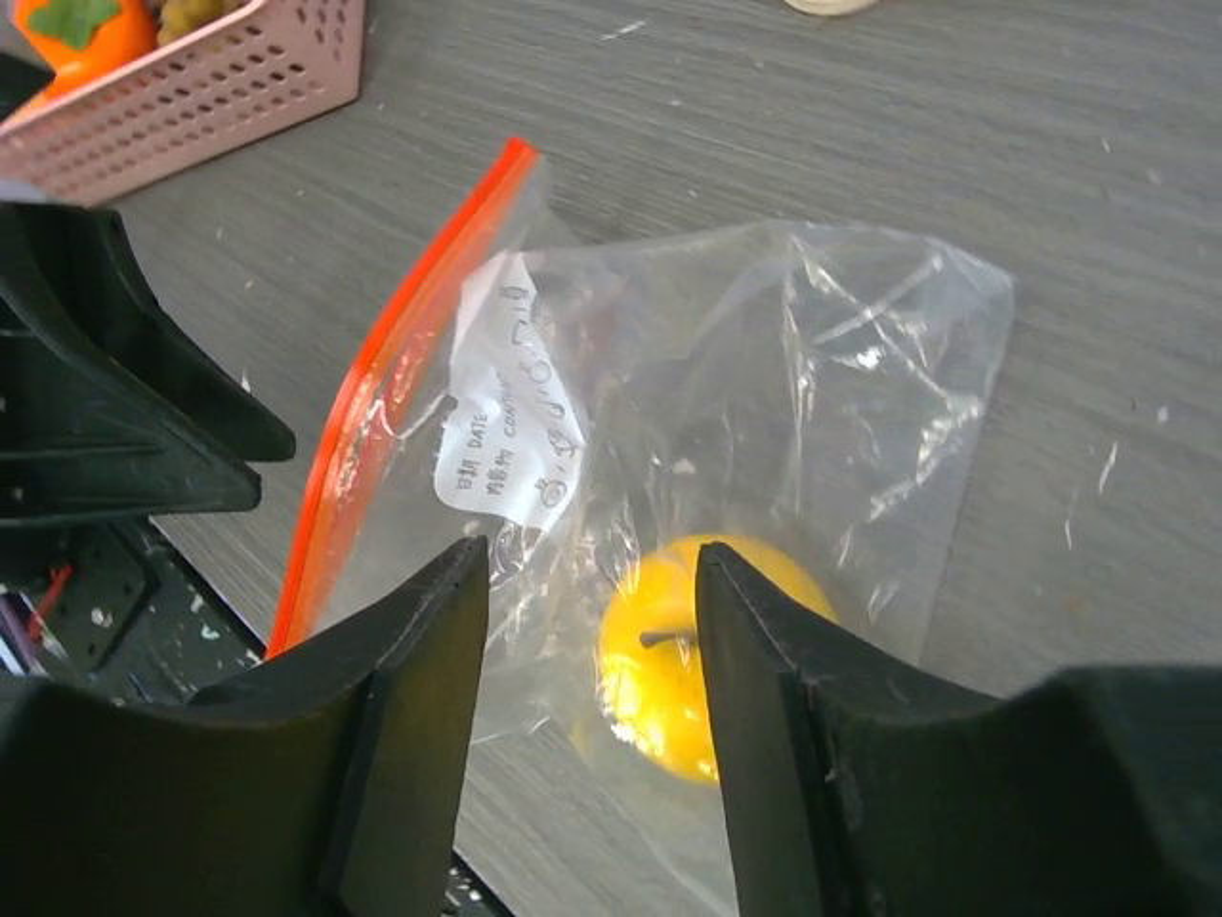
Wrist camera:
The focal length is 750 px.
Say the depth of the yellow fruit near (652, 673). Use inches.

Its depth is about 9.4 inches.

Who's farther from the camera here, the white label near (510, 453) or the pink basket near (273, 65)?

The pink basket is further.

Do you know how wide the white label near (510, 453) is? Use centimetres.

I'd say 3.9 centimetres.

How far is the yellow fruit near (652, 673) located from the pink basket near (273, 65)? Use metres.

Close to 0.409 metres.

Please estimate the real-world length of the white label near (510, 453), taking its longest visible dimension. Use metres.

I'd put the white label near (510, 453) at 0.082 metres.

